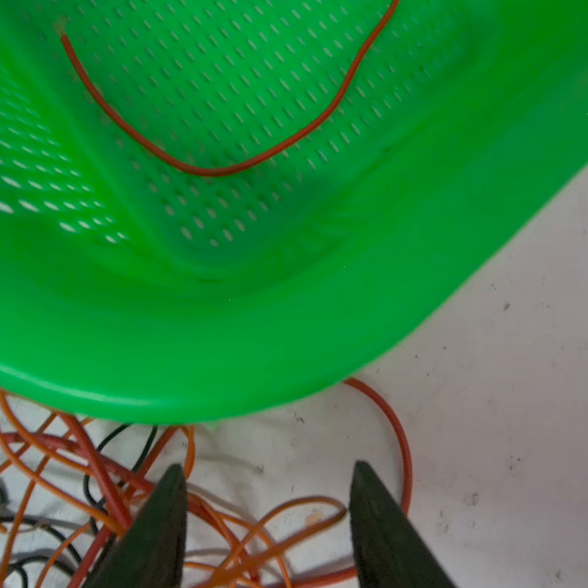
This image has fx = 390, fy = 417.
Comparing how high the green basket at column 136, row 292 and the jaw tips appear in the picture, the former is higher.
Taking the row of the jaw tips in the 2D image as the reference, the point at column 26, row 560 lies below it.
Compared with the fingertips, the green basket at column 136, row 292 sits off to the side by 0.02 m left.
